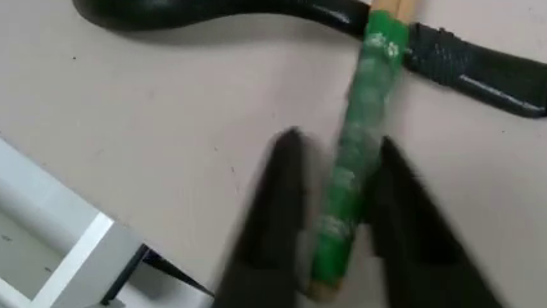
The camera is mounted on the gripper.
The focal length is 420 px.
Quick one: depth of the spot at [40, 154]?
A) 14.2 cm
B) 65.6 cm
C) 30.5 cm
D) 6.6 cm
A)
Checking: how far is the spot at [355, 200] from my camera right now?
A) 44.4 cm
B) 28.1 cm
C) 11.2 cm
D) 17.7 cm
C)
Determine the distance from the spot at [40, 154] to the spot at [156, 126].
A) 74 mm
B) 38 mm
B)
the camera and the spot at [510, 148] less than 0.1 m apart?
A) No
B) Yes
A)
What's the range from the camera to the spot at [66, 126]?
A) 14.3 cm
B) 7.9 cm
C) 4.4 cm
A)
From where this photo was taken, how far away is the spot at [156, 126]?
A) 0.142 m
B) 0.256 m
A)
